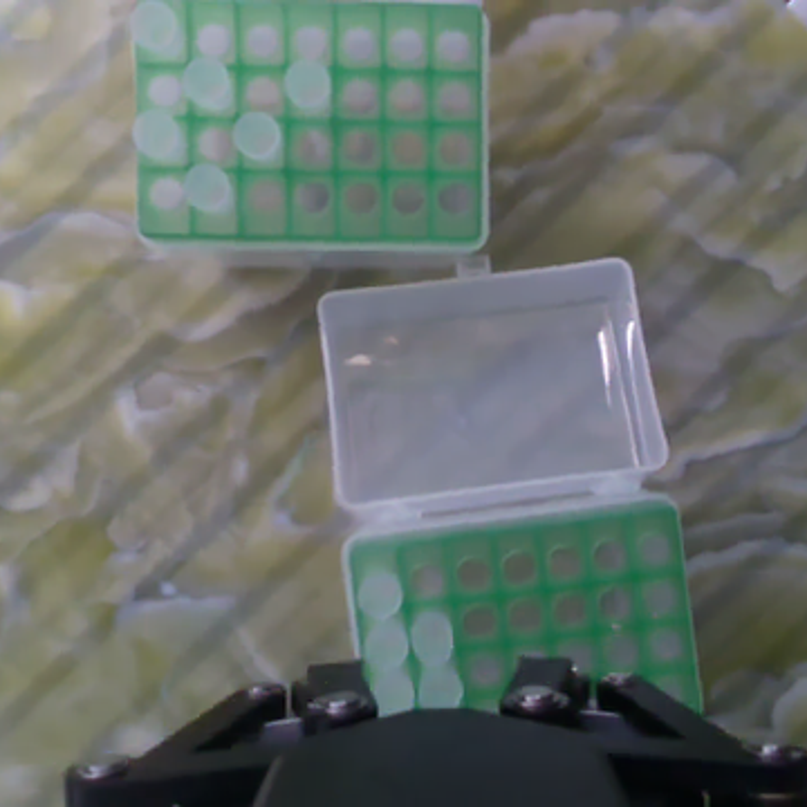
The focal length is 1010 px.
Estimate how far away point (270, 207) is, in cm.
35.5
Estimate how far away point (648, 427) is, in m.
0.402
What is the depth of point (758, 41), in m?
0.499
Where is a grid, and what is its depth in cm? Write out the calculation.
Position in the image: (308, 133)
Edge pixels: (135, 125), (483, 125)
Apparent size = 483 - 135 = 348 px
Real size: about 11.9 cm
Depth = focal length * real size / apparent size = 1010 * 11.9 / 348 = 34.5 cm
